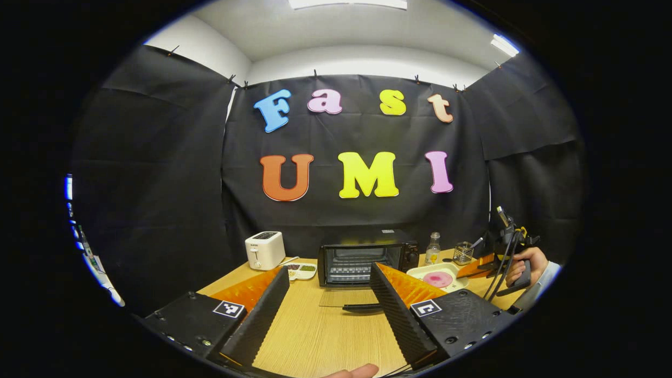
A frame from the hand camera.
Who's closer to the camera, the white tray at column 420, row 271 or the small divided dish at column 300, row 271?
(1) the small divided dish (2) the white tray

(2)

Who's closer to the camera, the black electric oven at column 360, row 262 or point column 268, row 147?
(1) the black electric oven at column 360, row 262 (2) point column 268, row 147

(1)

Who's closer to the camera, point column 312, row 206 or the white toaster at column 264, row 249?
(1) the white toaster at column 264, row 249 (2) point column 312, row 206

(1)

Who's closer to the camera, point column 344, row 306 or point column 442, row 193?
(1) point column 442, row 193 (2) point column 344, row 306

(2)

